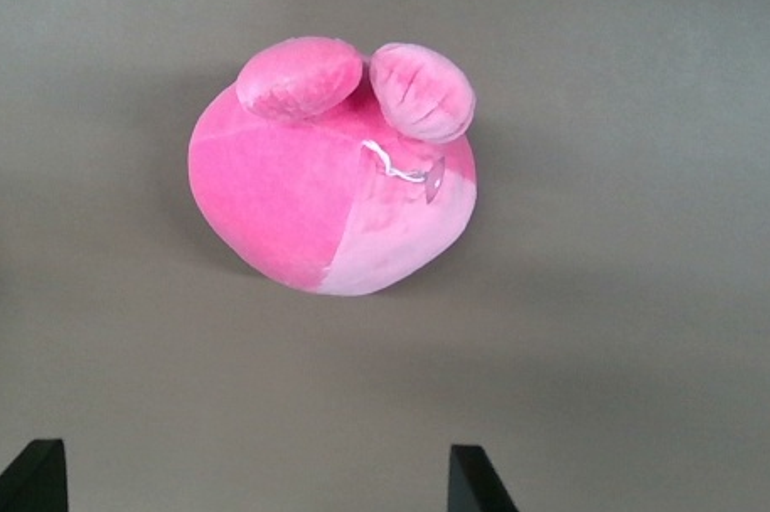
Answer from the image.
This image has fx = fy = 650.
Q: Gripper-to-toy at (331, 165) alignment offset, please. No need to be exact. Answer in a sentence.
A: To face the toy at (331, 165) head-on, the hand should translate 3 cm to the right and 7 cm up.
Q: How far away does the toy at (331, 165) sit from the point where this was shot? No need to be exact. Answer in a sentence.
A: Measured from the camera, the toy at (331, 165) is 35 cm away.
